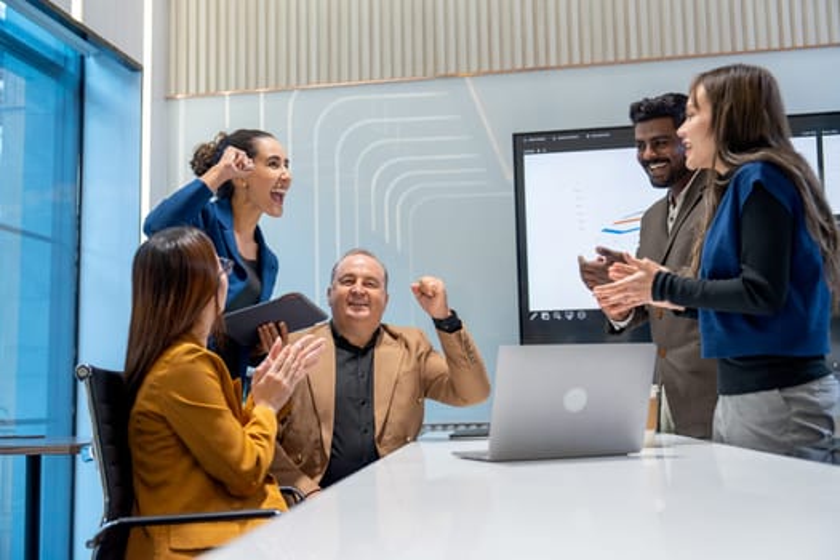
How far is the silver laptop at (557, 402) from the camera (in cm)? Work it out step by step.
Edge pixels: (458, 452), (643, 448)
True span ≈ 32.4 cm
Span in pixels = √((643 − 458)² + (452 − 448)²) = 185 px
Focal length ≈ 870 px
Distance from the camera = focal length × true span / span in pixels = 870 × 32.4 / 185 = 152.4 cm
